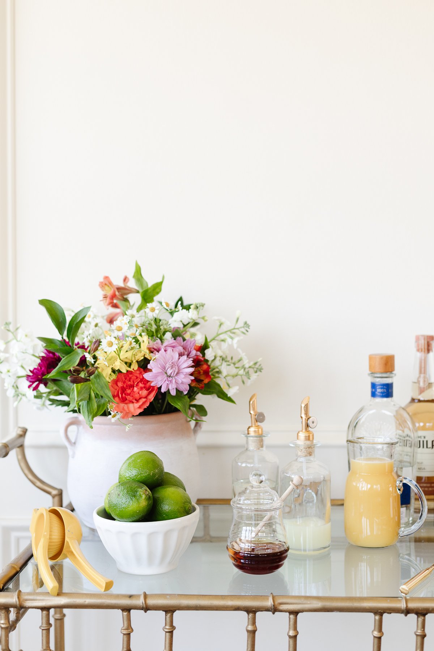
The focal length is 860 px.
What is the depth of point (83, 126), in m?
1.376
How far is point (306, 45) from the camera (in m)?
1.354
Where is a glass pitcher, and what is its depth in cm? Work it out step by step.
Pixel: (376, 494)
Opposite edges: (369, 439), (381, 545)
Apparent span = √((381 − 369)² + (545 − 439)²) = 107 px
Physical span ≈ 14.0 cm
Depth = focal length × physical span ÷ apparent span = 860 × 14.0 ÷ 107 = 112.5 cm
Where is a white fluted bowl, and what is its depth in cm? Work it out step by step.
Pixel: (145, 541)
Opposite edges: (101, 541), (190, 541)
Apparent span = 190 − 101 = 89 px
Physical span ≈ 10.7 cm
Depth = focal length × physical span ÷ apparent span = 860 × 10.7 ÷ 89 = 103.4 cm
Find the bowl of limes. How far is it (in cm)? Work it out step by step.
Pixel: (145, 517)
Opposite edges: (145, 450), (147, 573)
Apparent span = √((147 − 145)² + (573 − 450)²) = 123 px
Physical span ≈ 14.8 cm
Depth = focal length × physical span ÷ apparent span = 860 × 14.8 ÷ 123 = 103.5 cm
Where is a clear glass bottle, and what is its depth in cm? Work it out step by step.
Pixel: (387, 424)
Opposite edges: (370, 355), (409, 520)
Apparent span = √((409 − 370)² + (520 − 355)²) = 170 px
Physical span ≈ 24.0 cm
Depth = focal length × physical span ÷ apparent span = 860 × 24.0 ÷ 170 = 121.4 cm
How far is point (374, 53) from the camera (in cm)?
135.4
